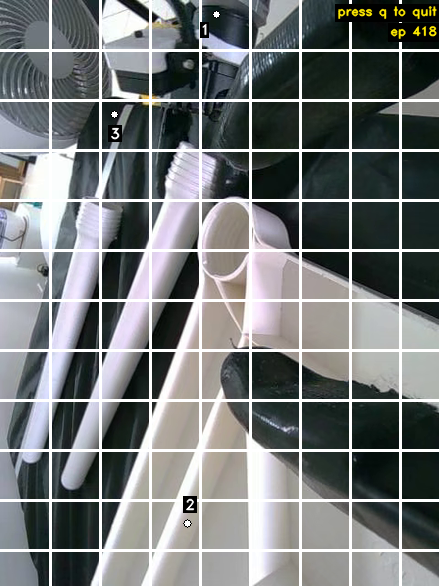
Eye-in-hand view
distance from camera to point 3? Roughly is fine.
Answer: 53 cm
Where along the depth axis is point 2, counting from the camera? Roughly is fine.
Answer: 29 cm
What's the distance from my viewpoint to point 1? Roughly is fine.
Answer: 27 cm
